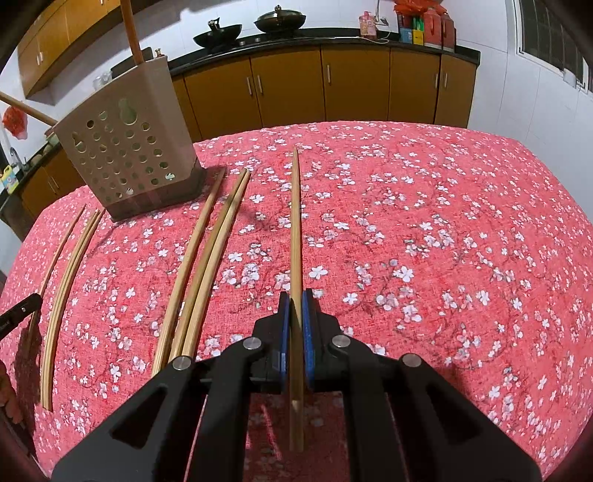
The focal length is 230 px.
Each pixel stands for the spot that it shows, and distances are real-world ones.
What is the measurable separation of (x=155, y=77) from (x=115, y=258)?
0.165 metres

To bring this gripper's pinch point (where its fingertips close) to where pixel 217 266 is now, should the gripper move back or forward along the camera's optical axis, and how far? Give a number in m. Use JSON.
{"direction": "forward", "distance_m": 0.022}

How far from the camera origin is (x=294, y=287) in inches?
5.16

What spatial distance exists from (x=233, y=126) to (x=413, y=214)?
50.88 inches

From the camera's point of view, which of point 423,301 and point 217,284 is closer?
point 423,301

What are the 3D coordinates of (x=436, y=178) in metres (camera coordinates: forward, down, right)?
(0.196, -0.064, 0.143)

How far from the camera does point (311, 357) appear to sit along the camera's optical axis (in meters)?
0.073

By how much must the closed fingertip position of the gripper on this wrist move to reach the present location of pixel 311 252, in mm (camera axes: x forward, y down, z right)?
(22, -29, 9)

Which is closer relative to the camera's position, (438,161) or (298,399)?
(298,399)

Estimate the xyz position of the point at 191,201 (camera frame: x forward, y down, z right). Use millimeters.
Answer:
(208, -39, -104)

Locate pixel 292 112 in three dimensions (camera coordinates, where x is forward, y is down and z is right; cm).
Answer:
(117.0, -73.7, -2.2)

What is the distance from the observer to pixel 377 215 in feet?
0.553

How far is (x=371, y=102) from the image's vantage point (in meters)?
1.141

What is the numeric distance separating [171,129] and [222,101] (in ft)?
3.800

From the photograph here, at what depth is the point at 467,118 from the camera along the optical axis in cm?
118.1

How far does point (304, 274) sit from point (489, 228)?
16.6 cm

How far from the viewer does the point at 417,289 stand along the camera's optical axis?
0.124 metres

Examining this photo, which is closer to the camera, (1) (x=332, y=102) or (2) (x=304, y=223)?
(2) (x=304, y=223)

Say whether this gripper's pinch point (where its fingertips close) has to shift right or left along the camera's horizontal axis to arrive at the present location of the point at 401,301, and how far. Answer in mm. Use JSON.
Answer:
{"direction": "right", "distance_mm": 61}

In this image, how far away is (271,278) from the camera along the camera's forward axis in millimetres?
141

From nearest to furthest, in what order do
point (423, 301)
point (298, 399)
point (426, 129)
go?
1. point (298, 399)
2. point (423, 301)
3. point (426, 129)

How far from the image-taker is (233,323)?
12.4cm

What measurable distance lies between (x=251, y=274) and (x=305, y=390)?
0.259 ft

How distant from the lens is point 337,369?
69 mm

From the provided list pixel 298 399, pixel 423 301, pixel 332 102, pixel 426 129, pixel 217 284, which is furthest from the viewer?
pixel 332 102

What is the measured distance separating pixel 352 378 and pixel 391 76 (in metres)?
1.483

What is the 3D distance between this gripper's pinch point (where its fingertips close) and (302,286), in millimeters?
12
